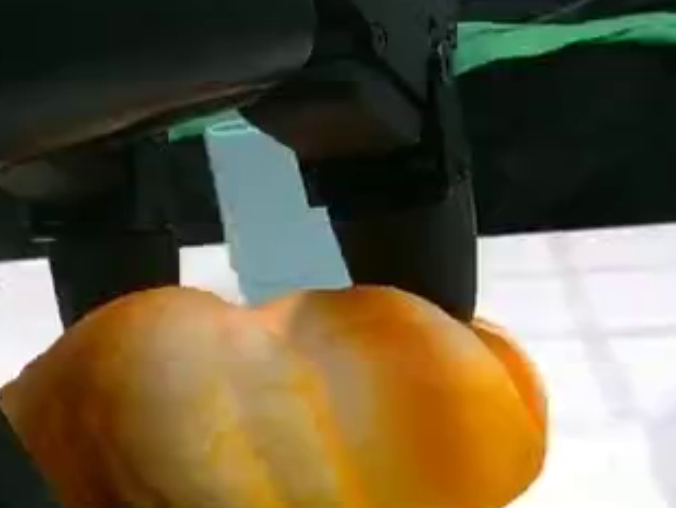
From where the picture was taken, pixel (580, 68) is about 78.4 centimetres away.
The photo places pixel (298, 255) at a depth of 40.1 centimetres.
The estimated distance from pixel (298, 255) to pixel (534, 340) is 11.3 centimetres.
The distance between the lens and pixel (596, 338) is 36.9 centimetres.
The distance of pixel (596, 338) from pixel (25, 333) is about 29.1 centimetres.
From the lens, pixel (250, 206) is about 39.4 centimetres away.
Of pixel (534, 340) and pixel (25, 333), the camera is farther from pixel (25, 333).
